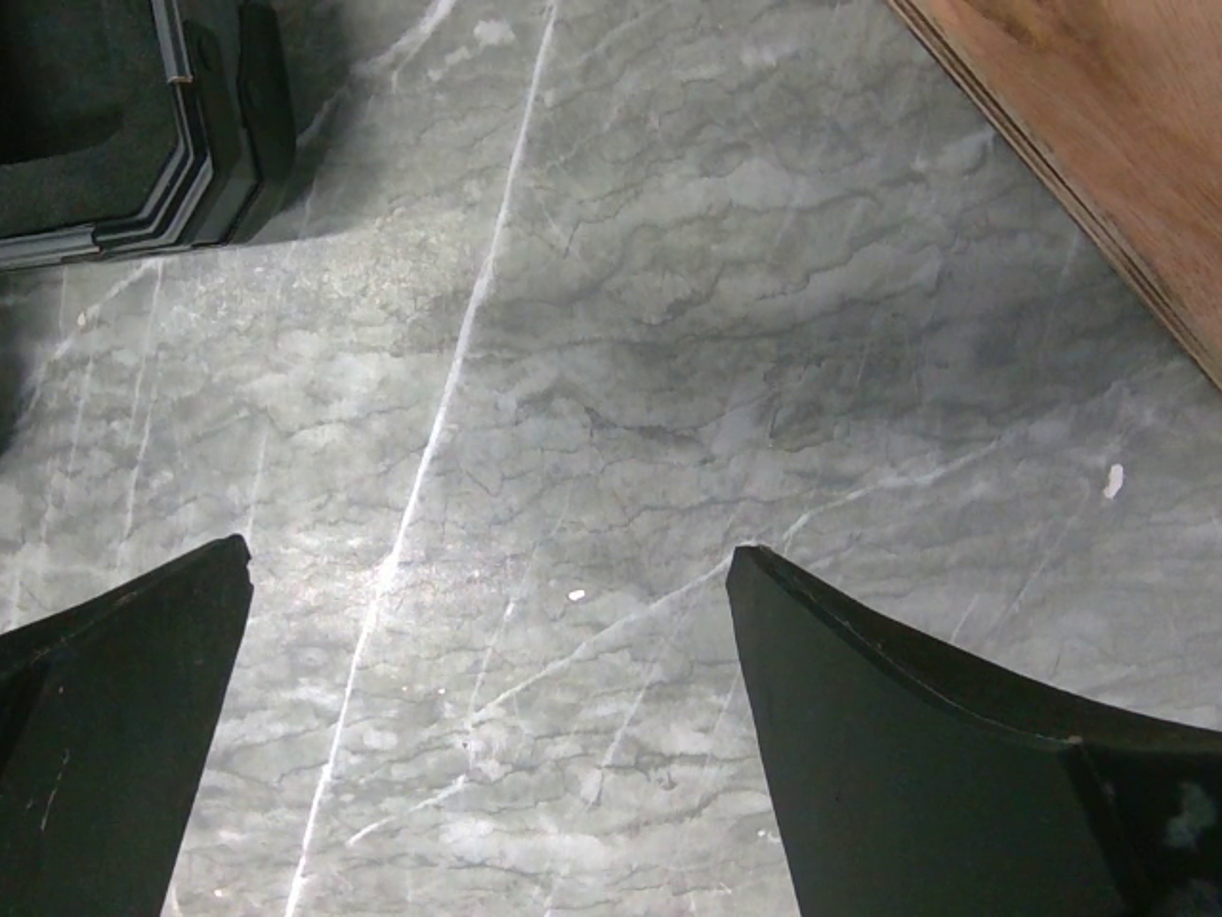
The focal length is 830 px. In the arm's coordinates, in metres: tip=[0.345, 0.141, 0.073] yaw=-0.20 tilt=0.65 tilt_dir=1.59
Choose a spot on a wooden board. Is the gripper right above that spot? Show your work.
Wooden board: at (1146, 94)
Where the gripper would land: (538, 469)
Offset right in the picture ≈ 0.122 m
Offset up in the picture ≈ 0.084 m
Picture right, in the arm's axes = (cos(yaw), sin(yaw)) = (cos(-0.20), sin(-0.20)) = (0.980, -0.199)
Picture up, in the arm's axes = (-sin(yaw), cos(yaw)) = (0.199, 0.980)
Move = offset right * picture right + offset up * picture up = 0.122 * (0.980, -0.199) + 0.084 * (0.199, 0.980) = (0.136, 0.058) m
New position = tip + move = (0.345, 0.141) + (0.136, 0.058) = (0.481, 0.199) m
Distance to move = sqrt(0.136^2 + 0.058^2) = 0.148 m
Lined up (within 0.02 m)? 0.148 >= 0.02, so no
